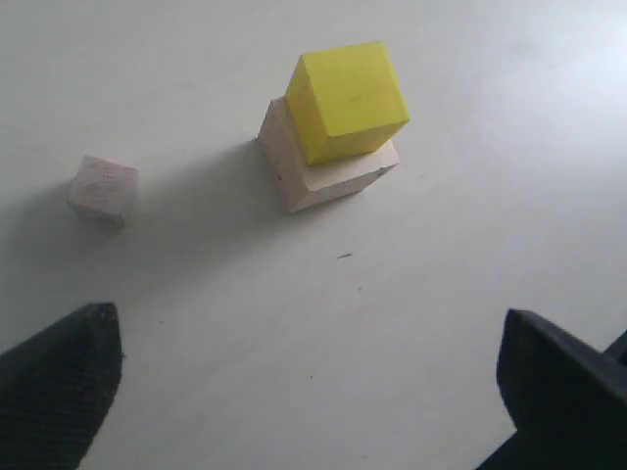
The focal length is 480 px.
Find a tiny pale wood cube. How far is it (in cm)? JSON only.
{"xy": [103, 188], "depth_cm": 35.8}
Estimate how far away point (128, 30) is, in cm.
43.3
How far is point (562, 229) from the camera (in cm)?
49.9
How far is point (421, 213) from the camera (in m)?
0.46
